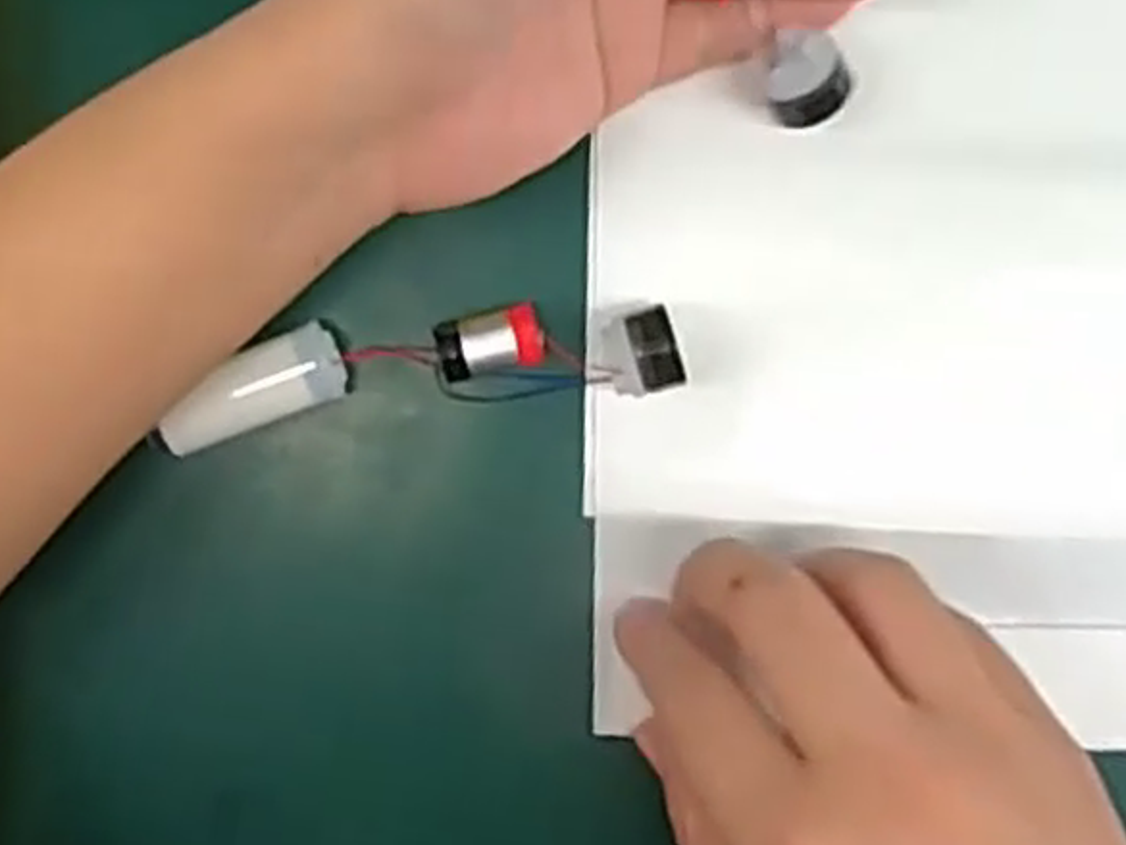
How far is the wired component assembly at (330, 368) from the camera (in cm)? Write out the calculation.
Opposite edges: (158, 422), (682, 352)
Real span ≈ 13.6 cm
Span in pixels = √((682 - 158)² + (422 - 352)²) = 529 px
Focal length ≈ 1390 px
Distance from the camera = focal length · real span / span in pixels = 1390 · 13.6 / 529 = 35.7 cm
